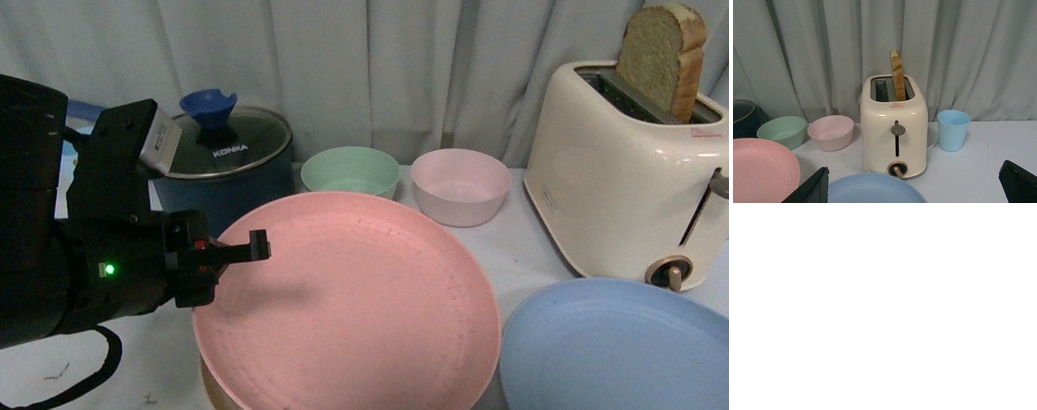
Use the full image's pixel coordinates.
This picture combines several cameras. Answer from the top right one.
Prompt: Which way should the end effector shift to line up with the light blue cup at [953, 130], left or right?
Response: Right.

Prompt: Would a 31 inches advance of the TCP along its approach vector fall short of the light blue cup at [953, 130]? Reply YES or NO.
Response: NO.

